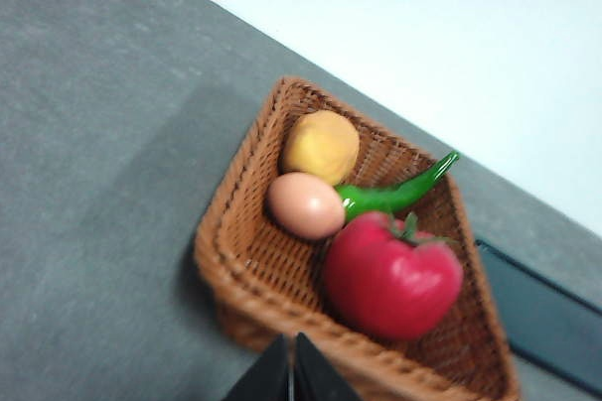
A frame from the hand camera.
Give me the side offset to the pale egg near <304, 205>, measured from the fingertips. Answer: Right by 0.8 centimetres
Need the left-right offset of the yellow rounded fruit near <321, 148> wrt the fingertips. Answer: Right by 2.2 centimetres
Along the approach direction, how far must the gripper still advance to reach the glossy red tomato near <392, 275>? Answer: Around 12.5 centimetres
The glossy red tomato near <392, 275>, left or right of the fingertips, and how much? Answer: Right by 5.6 centimetres
Where does the green pepper near <396, 193> sit, left or right, with respect to the gripper? Answer: Right
Along the gripper's pointing direction, how far is the fingertip plane from the pale egg near <304, 205>? Answer: Around 19.4 centimetres
